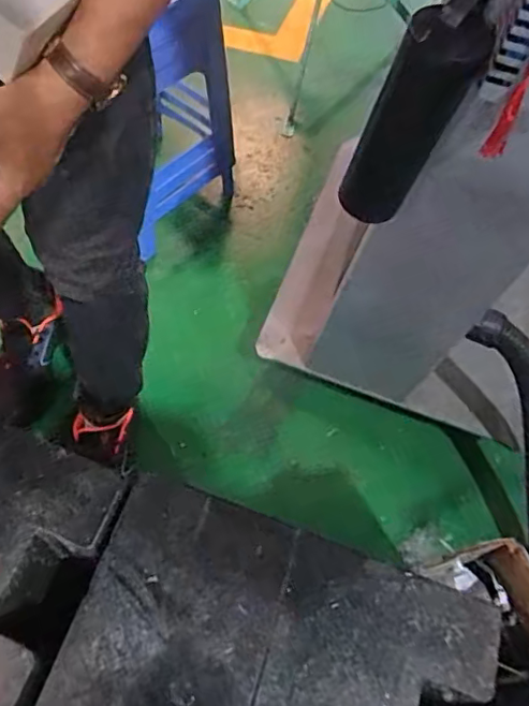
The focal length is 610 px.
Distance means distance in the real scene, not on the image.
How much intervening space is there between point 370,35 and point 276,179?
0.726 m

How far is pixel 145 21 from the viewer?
16.14 inches

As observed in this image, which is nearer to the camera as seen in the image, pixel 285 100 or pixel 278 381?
pixel 278 381

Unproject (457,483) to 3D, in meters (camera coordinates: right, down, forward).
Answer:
(0.351, 0.234, 1.212)

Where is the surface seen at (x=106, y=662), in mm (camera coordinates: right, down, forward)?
(-54, 103, 212)

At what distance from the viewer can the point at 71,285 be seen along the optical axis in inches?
28.43

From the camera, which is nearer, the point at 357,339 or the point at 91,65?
the point at 91,65

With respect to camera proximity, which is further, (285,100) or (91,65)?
(285,100)

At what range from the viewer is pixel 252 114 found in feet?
5.639

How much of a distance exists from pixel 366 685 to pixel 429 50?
1.614 feet

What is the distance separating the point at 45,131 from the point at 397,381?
74.5 centimetres

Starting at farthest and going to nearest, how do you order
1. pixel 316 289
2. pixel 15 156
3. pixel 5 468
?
1. pixel 316 289
2. pixel 15 156
3. pixel 5 468

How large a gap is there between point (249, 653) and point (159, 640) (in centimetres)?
3.1

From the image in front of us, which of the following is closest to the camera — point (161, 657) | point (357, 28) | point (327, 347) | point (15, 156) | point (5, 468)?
point (161, 657)

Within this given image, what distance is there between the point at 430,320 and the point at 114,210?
1.525 ft

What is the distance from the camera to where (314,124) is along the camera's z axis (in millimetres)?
1803

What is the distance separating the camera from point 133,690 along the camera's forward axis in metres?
0.209

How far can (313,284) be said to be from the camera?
3.990 feet

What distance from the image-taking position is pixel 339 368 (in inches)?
39.89

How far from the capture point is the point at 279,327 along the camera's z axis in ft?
3.888

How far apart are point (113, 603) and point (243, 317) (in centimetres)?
113.1

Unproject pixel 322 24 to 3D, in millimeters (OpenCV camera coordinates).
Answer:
(194, -1102, 1968)

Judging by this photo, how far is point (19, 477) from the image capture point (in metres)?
0.238
